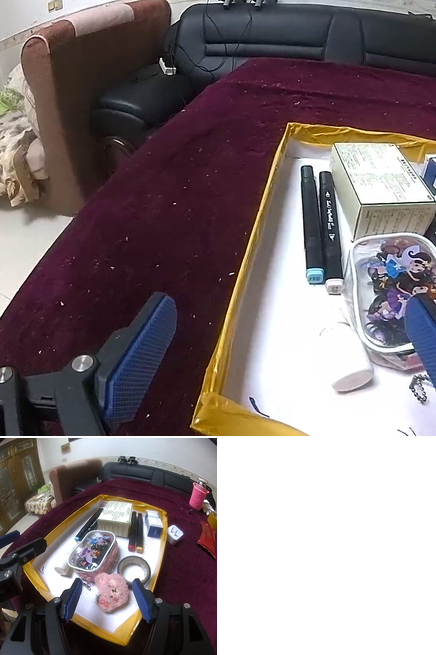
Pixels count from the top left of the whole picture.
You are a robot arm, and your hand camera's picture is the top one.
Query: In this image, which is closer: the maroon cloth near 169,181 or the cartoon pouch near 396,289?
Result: cartoon pouch
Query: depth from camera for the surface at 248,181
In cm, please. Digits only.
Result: 34.2
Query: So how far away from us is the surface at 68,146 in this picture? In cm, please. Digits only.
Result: 127.9
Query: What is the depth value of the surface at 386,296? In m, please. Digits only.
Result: 0.177
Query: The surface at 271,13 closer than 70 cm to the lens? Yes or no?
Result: No
